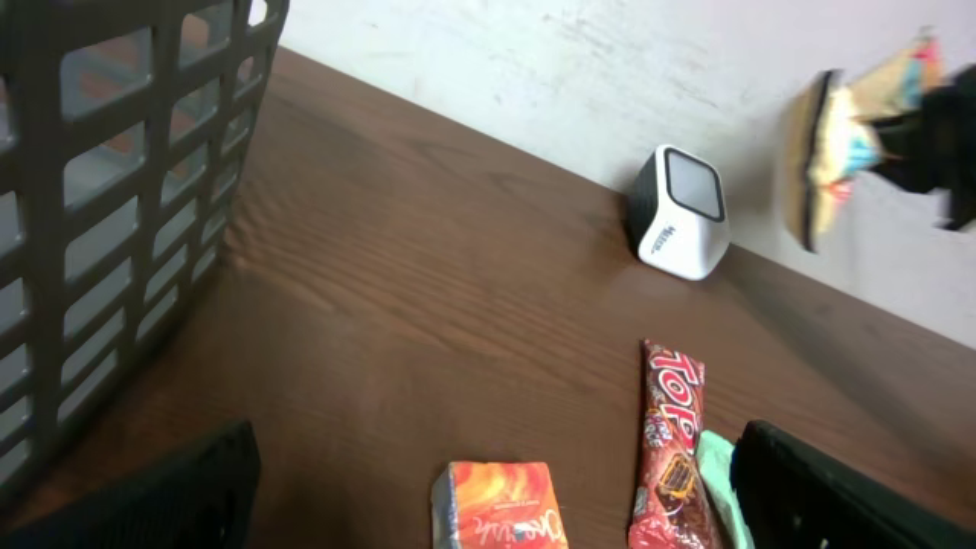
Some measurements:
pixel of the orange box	<500, 505>
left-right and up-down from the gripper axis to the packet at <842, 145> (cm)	right: 25.0 / up: 0.1
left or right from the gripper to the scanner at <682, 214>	right
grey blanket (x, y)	no grey blanket in view
